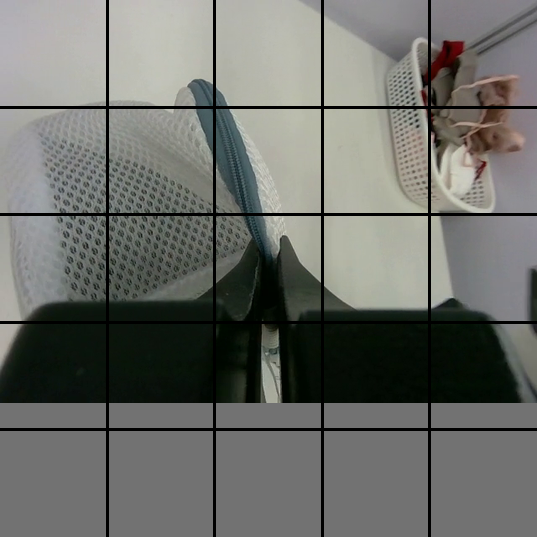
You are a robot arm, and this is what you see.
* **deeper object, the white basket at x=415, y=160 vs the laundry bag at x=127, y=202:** the white basket
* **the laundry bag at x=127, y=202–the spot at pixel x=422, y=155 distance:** 53 cm
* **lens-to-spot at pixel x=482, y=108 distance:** 61 cm
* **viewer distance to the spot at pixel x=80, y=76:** 34 cm
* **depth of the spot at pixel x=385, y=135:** 64 cm
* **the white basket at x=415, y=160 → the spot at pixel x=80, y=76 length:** 52 cm
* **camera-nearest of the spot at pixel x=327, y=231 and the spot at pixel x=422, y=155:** the spot at pixel x=327, y=231
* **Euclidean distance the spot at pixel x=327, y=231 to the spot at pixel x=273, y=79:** 24 cm
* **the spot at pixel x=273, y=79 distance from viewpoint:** 50 cm
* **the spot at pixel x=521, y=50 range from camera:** 66 cm
